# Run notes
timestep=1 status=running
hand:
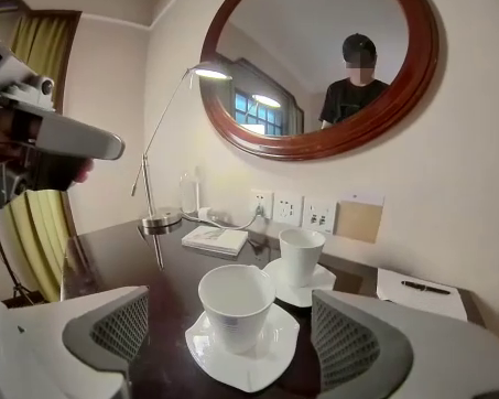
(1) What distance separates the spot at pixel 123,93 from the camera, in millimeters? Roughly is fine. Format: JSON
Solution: {"answer_mm": 901}
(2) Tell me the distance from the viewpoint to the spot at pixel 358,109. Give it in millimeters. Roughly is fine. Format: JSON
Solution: {"answer_mm": 321}
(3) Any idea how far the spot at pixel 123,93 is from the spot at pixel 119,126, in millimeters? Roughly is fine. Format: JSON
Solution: {"answer_mm": 257}
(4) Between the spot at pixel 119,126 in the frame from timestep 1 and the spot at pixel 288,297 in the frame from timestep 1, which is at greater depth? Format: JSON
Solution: {"answer": "spot at pixel 119,126 in the frame from timestep 1"}
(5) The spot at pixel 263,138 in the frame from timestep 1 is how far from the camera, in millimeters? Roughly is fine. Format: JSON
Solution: {"answer_mm": 480}
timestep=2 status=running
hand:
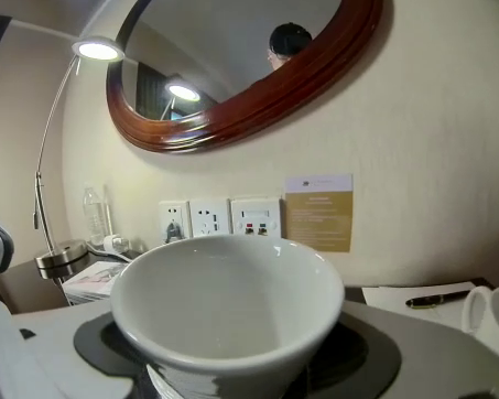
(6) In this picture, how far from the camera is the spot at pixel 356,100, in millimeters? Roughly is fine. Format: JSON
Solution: {"answer_mm": 208}
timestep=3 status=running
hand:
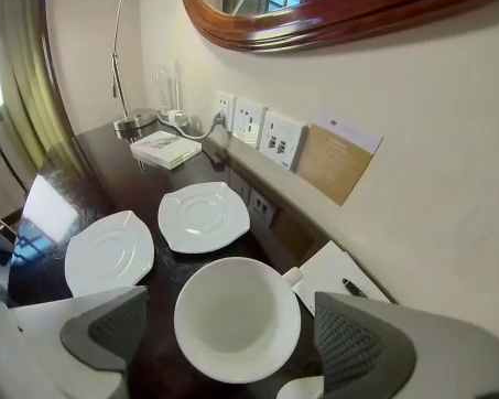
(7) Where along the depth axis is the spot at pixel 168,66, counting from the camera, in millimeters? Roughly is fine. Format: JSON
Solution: {"answer_mm": 555}
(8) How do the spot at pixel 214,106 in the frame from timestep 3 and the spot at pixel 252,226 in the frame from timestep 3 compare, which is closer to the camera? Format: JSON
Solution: {"answer": "spot at pixel 252,226 in the frame from timestep 3"}
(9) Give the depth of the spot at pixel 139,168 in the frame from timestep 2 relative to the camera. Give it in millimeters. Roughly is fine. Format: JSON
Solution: {"answer_mm": 382}
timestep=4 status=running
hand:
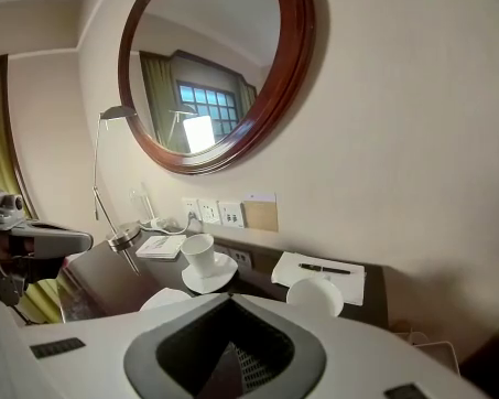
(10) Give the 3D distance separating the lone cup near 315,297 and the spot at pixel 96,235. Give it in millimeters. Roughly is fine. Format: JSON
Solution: {"answer_mm": 1534}
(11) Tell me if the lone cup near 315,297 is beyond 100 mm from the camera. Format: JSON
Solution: {"answer": true}
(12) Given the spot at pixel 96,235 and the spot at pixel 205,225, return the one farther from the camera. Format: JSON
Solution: {"answer": "spot at pixel 96,235"}
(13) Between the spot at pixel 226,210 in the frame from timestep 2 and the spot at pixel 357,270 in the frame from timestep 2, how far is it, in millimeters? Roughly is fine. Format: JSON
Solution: {"answer_mm": 241}
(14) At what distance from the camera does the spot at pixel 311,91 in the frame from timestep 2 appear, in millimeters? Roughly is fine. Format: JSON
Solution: {"answer_mm": 211}
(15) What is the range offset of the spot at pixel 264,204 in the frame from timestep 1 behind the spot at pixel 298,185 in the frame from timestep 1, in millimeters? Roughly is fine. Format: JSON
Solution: {"answer_mm": 70}
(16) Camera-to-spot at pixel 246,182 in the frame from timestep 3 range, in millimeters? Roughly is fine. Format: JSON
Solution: {"answer_mm": 355}
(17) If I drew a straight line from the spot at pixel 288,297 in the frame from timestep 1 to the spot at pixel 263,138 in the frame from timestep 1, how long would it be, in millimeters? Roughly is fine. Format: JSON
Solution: {"answer_mm": 413}
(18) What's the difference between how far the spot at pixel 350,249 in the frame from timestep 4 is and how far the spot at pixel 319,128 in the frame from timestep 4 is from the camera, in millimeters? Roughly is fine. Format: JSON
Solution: {"answer_mm": 53}
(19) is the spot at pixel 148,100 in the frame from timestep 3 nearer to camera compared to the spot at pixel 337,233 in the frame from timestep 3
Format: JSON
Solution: {"answer": false}
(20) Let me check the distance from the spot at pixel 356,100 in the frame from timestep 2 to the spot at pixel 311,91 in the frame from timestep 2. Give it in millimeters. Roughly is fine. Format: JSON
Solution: {"answer_mm": 71}
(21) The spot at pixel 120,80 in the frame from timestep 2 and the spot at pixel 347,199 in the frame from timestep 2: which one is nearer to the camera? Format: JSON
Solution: {"answer": "spot at pixel 347,199 in the frame from timestep 2"}
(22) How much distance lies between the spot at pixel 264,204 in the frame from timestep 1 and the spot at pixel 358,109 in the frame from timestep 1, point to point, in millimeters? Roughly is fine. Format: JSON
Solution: {"answer_mm": 362}
